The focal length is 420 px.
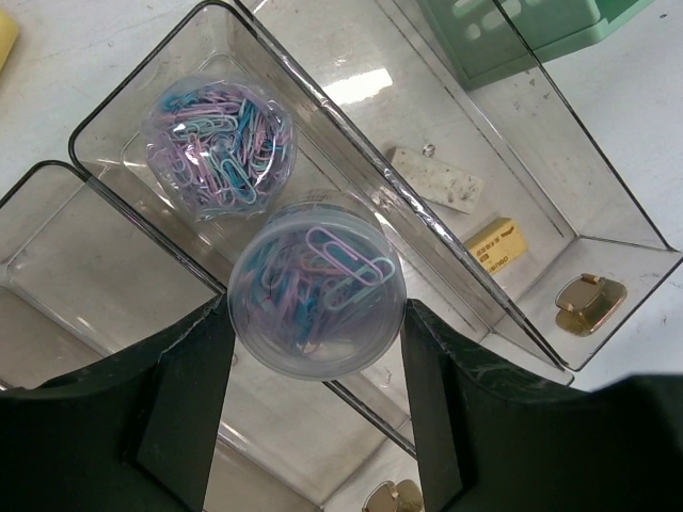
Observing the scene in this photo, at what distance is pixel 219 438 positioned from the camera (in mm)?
237

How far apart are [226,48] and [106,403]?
171 mm

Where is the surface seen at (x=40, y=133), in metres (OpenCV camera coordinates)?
(-0.135, -0.058, 0.190)

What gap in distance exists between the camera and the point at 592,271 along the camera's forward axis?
235 millimetres

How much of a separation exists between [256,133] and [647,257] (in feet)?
0.666

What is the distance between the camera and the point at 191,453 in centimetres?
10.3

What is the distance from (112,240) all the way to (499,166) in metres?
0.214

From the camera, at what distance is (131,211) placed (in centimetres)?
14.9

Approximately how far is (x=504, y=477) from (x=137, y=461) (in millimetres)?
63

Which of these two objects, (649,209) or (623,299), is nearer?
(623,299)

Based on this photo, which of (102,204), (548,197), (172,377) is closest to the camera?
(172,377)

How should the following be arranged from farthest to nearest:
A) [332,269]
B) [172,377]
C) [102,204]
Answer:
[102,204] → [332,269] → [172,377]

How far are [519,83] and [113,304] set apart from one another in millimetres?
224

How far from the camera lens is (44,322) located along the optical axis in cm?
20.6

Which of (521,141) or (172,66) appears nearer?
(172,66)

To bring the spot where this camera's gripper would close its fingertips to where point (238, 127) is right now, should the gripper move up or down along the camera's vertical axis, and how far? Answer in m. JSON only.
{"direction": "up", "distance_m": 0.068}

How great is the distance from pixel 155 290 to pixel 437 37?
197 mm

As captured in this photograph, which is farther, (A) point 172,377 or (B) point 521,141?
(B) point 521,141

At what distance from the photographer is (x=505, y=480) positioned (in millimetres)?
64

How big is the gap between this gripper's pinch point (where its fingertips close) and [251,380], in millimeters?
108

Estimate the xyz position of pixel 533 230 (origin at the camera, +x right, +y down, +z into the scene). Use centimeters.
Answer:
(12.2, -1.8, 25.5)

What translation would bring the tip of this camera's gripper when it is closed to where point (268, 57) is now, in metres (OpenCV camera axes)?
(-0.019, -0.092, 0.004)

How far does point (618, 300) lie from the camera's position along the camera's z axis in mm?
210

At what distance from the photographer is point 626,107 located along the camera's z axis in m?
0.253

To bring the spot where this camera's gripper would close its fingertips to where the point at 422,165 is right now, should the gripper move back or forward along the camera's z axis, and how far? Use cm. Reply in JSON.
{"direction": "forward", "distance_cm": 7.0}

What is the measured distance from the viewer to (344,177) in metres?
0.224

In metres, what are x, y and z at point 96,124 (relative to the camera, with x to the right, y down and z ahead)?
(-0.083, -0.048, 0.146)
